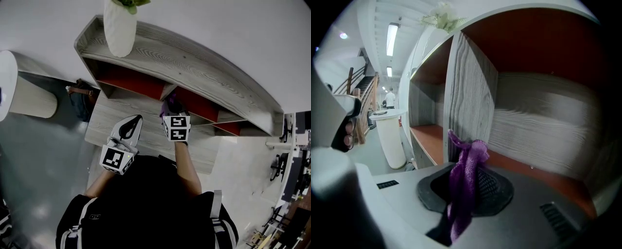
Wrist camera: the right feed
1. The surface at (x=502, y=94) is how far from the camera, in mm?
163 millimetres
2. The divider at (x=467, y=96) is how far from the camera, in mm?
89 millimetres
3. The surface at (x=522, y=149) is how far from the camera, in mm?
143 millimetres
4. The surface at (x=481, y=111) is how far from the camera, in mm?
126 millimetres
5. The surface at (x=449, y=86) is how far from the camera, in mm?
71 millimetres
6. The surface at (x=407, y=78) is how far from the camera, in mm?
985 millimetres
